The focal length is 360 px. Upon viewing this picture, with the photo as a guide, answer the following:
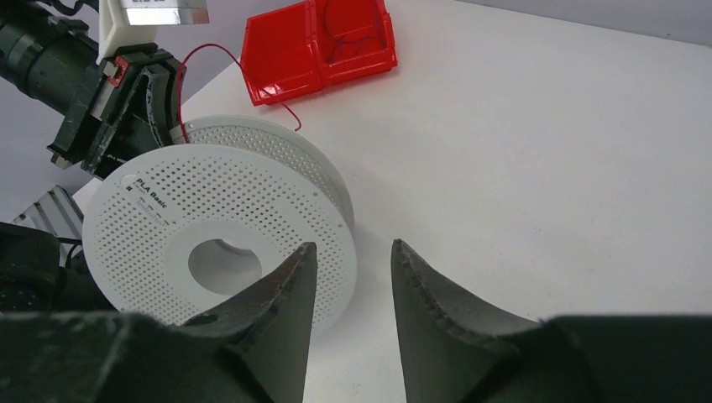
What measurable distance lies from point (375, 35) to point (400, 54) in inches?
2.68

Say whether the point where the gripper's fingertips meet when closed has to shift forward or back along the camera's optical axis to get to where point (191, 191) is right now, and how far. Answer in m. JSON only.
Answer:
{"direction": "forward", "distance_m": 0.080}

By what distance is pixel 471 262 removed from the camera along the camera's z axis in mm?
378

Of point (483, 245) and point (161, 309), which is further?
point (483, 245)

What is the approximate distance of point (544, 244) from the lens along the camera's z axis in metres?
0.367

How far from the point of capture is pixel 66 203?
0.634 m

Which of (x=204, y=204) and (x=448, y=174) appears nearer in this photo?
(x=204, y=204)

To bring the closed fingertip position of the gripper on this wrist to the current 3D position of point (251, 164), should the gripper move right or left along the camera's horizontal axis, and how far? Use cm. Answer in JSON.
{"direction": "left", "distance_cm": 6.1}

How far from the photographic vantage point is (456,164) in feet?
1.485

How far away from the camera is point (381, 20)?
1.851ft

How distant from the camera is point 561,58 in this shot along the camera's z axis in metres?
0.504

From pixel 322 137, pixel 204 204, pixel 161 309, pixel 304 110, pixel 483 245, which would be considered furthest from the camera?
pixel 304 110

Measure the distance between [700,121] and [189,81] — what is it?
83.4 cm

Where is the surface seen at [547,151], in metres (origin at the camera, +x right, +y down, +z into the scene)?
(0.234, -0.059, 0.428)

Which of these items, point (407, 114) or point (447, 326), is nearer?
point (447, 326)

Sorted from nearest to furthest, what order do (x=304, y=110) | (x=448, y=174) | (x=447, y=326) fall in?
1. (x=447, y=326)
2. (x=448, y=174)
3. (x=304, y=110)

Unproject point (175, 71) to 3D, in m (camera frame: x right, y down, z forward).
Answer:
(-0.136, -0.098, 0.274)

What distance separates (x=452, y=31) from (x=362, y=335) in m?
0.509

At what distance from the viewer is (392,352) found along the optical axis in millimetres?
350

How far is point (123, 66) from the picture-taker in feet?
0.771

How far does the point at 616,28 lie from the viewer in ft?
1.706

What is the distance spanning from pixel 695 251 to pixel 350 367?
0.343 metres

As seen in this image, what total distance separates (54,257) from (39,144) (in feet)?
1.090

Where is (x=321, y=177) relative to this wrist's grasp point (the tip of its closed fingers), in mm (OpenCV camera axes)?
(-25, -37, 144)

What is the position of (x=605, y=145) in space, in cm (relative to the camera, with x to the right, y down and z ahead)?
(29.5, -6.4, 41.1)

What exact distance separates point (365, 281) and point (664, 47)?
0.498 m

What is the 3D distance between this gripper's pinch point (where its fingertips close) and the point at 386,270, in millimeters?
259
